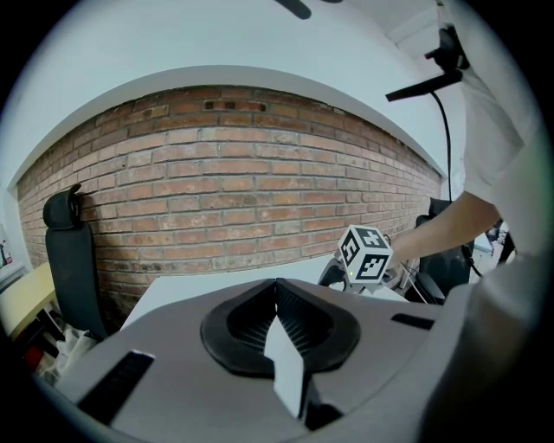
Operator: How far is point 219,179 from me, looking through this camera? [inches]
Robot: 16.4in.
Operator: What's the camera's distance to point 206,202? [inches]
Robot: 16.4in.
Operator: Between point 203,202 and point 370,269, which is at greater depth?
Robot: Point 203,202.
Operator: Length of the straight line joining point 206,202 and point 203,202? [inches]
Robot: 0.4in.
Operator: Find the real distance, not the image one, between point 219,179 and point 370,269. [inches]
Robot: 18.7in.
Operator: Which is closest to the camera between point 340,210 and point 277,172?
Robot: Point 277,172.
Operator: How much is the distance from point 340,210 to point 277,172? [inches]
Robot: 13.8in.
